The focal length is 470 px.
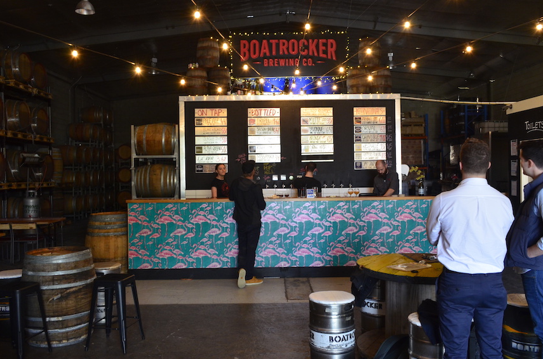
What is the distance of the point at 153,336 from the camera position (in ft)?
14.6

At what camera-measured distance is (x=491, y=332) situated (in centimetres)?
263

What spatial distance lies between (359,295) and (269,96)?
5.59 meters

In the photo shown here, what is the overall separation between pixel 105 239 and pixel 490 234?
518cm

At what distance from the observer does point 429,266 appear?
11.7ft

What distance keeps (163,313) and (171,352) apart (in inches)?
45.1

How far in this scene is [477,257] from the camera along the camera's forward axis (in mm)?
2583

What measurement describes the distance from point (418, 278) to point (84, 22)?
9818mm

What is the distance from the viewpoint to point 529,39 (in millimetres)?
11545

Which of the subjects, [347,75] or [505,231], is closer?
[505,231]

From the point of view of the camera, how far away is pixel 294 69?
8.63 m

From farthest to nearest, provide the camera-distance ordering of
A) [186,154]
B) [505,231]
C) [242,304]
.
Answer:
[186,154]
[242,304]
[505,231]

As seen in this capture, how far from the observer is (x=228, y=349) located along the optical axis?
4099 millimetres

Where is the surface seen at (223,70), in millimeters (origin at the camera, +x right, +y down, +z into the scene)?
(-1221, -2752, 11813)

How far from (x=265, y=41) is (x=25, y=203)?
5.45 metres

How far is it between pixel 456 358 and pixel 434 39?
11.6 m

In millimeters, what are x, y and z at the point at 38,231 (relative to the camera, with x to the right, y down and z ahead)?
(-4156, 922, 8294)

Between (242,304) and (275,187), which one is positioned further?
(275,187)

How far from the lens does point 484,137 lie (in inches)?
532

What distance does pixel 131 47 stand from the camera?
41.3 ft

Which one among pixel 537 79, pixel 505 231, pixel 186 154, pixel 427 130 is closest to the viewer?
pixel 505 231

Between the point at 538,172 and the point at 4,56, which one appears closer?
the point at 538,172

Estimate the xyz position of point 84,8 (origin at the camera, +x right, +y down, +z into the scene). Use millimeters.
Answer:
(-2801, -2568, 6958)
